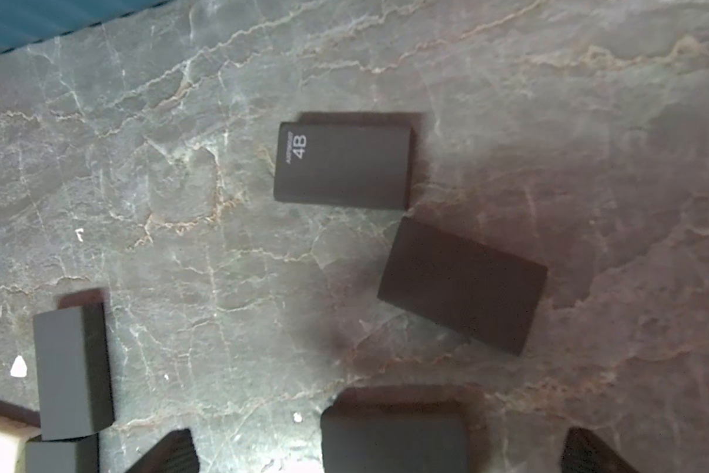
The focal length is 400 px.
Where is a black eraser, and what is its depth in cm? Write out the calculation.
Pixel: (394, 453)
Endpoints: (321, 448), (472, 454)
Span in pixels = sqrt((472 - 321)^2 + (454 - 448)^2) = 151 px
Physical span ≈ 4.5 cm
Depth = focal length * physical span / span in pixels = 400 * 4.5 / 151 = 11.9 cm
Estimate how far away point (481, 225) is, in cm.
12.4
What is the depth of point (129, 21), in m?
0.162
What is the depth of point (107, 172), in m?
0.160
